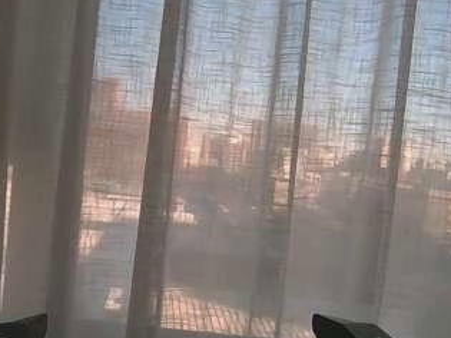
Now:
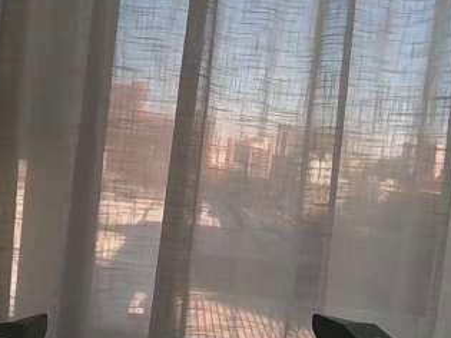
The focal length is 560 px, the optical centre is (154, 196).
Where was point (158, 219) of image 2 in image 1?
[135, 218]
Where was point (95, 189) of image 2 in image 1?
[78, 193]
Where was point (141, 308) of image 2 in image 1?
[119, 300]
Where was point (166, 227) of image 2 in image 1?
[143, 226]
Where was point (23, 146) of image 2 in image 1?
[12, 153]
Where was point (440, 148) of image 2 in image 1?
[384, 154]
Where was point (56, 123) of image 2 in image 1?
[42, 133]
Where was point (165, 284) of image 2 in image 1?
[142, 277]
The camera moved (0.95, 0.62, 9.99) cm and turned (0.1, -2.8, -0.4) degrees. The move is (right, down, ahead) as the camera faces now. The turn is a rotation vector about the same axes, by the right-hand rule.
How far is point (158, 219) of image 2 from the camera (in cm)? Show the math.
Same point in image 1: (135, 218)
Lens distortion: small
Corrected for the turn = (135, 218) rotated by (-0.1, 2.8, 0.4) degrees = (162, 219)
Shift in x = 162 − 158 = 4 px, too small to triangulate
Depth by eye ≈ 94.4 cm
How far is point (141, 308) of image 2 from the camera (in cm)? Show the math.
Same point in image 1: (119, 300)
Lens distortion: small
Corrected for the turn = (119, 300) rotated by (-0.1, 2.8, 0.4) degrees = (146, 301)
Shift in y = 301 − 308 = -7 px, too small to triangulate
Depth by eye ≈ 95.0 cm
